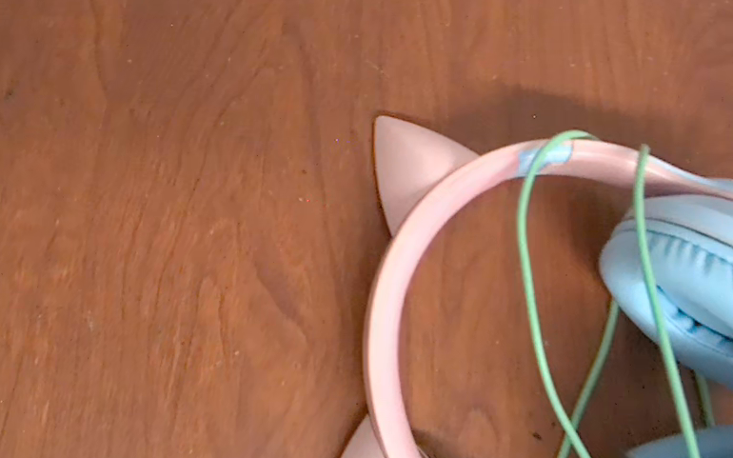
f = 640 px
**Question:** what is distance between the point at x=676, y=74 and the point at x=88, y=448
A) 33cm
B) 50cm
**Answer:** A

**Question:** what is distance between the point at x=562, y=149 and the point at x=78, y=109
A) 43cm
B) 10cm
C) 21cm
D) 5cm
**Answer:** C

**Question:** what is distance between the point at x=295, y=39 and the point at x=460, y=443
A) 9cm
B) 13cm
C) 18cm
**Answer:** C

